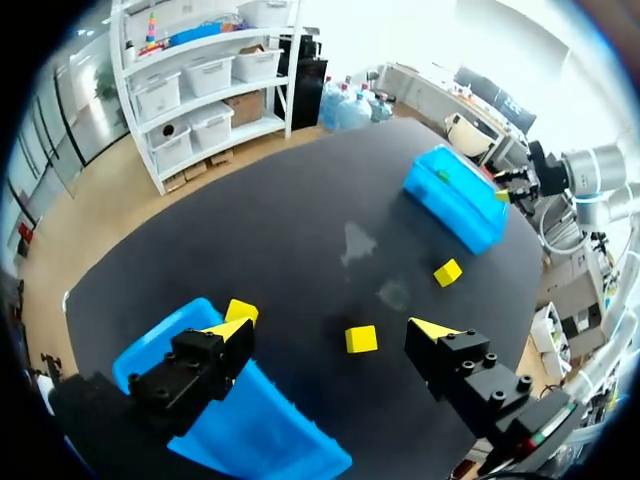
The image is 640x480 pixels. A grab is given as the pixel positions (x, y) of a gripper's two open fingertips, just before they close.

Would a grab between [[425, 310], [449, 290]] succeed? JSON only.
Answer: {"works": false, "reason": "slips"}

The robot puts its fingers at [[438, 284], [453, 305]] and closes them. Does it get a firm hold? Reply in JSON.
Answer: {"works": false, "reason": "slips"}

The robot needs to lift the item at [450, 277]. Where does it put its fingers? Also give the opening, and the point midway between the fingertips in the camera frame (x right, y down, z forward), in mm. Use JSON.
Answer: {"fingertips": [[432, 265], [450, 289]], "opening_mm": 51, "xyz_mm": [185, 55, 310]}

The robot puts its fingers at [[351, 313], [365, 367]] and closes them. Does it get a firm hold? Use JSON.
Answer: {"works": true}

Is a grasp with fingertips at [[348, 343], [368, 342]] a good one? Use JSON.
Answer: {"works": false, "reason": "too_narrow"}

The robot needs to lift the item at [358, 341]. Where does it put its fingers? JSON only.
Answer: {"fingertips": [[338, 342], [377, 338]]}

